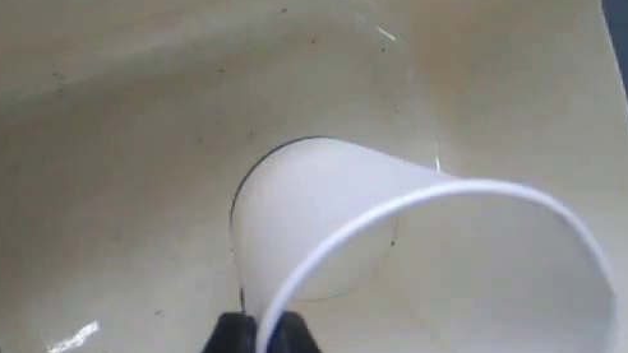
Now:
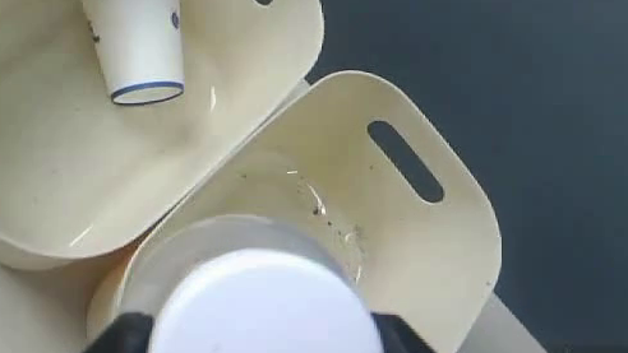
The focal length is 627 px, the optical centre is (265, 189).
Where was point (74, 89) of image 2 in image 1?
[251, 167]
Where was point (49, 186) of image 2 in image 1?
[143, 334]
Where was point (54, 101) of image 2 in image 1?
[210, 178]
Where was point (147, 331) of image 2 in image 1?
on the gripper
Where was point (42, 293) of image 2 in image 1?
out of view
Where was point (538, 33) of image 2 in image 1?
out of view
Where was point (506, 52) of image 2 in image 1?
out of view
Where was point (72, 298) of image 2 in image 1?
out of view
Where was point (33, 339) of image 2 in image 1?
out of view
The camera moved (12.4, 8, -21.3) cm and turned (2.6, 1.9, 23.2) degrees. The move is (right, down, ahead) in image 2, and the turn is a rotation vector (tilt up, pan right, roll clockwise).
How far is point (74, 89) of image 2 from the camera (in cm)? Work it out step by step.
Same point in image 1: (251, 167)
Lens distortion: small
With the camera's turn undone = (251, 167) rotated by (-2.6, -1.9, -23.2) degrees = (229, 206)
Shift in x = 229 - 74 = 155 px
Pixels from centre = 229 - 265 = -36 px
Depth = (focal length * move right - pixels from centre * move ahead) / shift = (627 * 12.4 - (-36) * (-21.3)) / 155 = (7774.8 - 766.8) / 155 = 7008 / 155 = 45.2 cm
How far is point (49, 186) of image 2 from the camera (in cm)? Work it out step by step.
Same point in image 1: (143, 334)
Lens distortion: small
With the camera's turn undone = (143, 334) rotated by (-2.6, -1.9, -23.2) degrees = (194, 406)
Shift in y = 406 - 186 = 220 px
Pixels from centre = 406 - 189 = 217 px
Depth = (focal length * move down - pixels from centre * move ahead) / shift = (627 * 8 - 217 * (-21.3)) / 220 = (5016 - (-4622.1)) / 220 = 9638.1 / 220 = 43.8 cm
